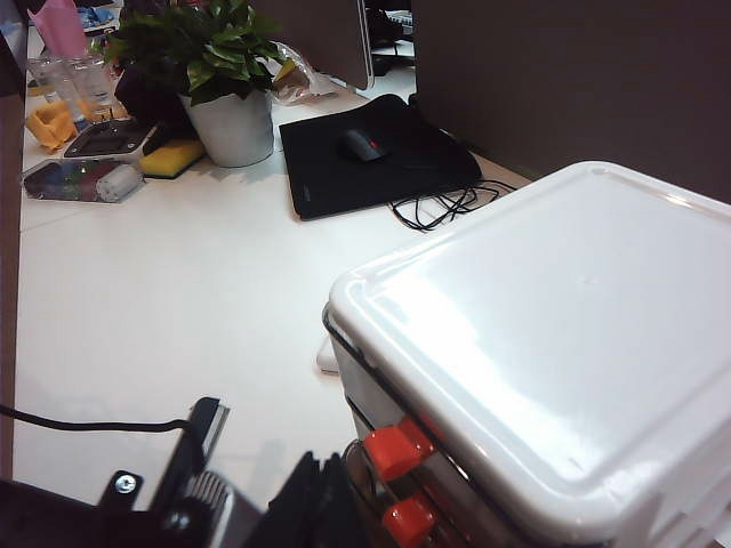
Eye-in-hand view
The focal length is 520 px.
Can you tell me which is farther away, the spot at (185, 18) or the spot at (712, 128)?

The spot at (185, 18).

Can you tell me which is farther away, the spot at (430, 327) or the spot at (384, 79)?

The spot at (384, 79).

Can you tell me which is farther away, the spot at (191, 288) or the spot at (176, 412)?

The spot at (191, 288).

Quick sanity check: the spot at (88, 385) more than 40 centimeters out from the camera? True or false?

True.

